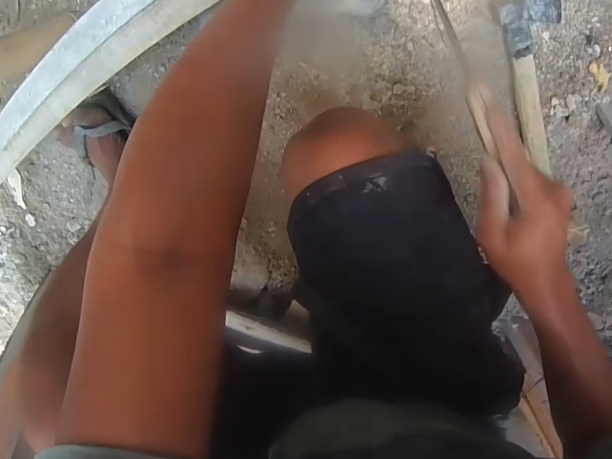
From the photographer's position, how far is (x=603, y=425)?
0.282 m

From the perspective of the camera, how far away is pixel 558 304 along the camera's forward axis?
289 millimetres

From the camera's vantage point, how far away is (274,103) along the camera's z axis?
21.94 inches

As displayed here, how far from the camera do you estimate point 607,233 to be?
2.107ft

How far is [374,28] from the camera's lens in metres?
0.456

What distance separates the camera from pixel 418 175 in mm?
321

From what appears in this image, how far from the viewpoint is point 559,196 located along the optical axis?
0.256 m

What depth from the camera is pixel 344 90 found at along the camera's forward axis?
1.704 feet

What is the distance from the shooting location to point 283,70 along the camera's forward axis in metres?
0.514
